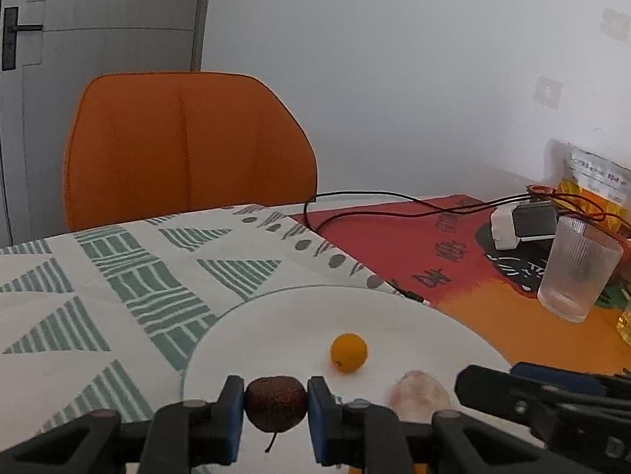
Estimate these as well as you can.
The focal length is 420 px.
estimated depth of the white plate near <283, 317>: 0.27 m.
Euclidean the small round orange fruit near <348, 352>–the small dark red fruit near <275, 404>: 0.14 m.
